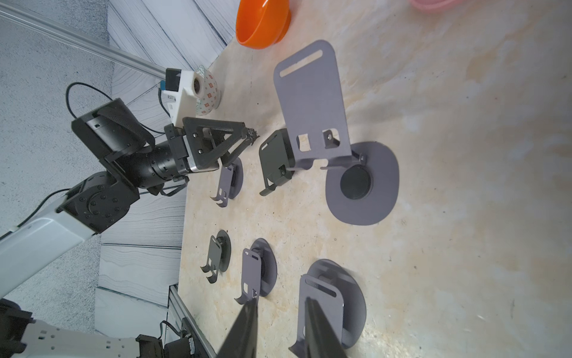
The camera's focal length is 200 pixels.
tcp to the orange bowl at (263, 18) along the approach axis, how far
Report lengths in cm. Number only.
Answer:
29.4
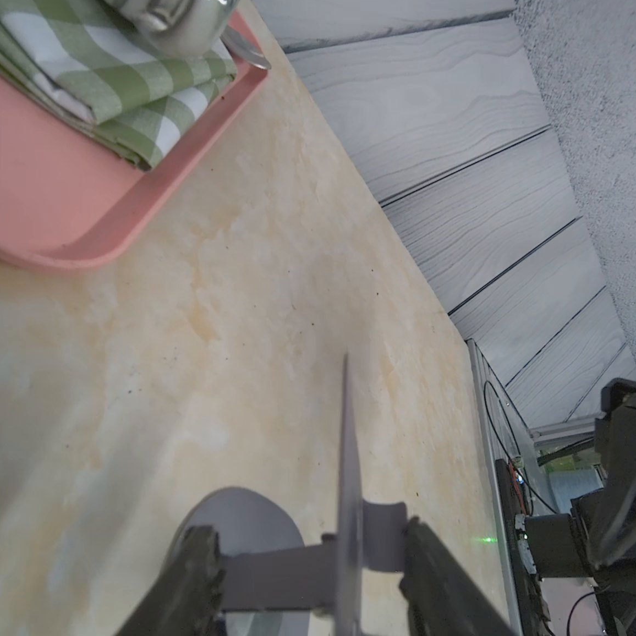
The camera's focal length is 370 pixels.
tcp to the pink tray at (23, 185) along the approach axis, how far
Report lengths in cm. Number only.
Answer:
7.5
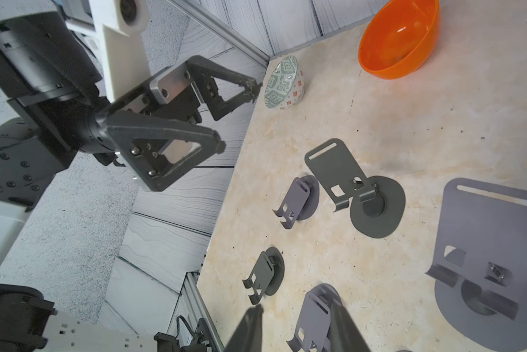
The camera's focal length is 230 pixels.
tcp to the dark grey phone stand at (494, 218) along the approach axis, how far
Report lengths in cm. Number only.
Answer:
7.1
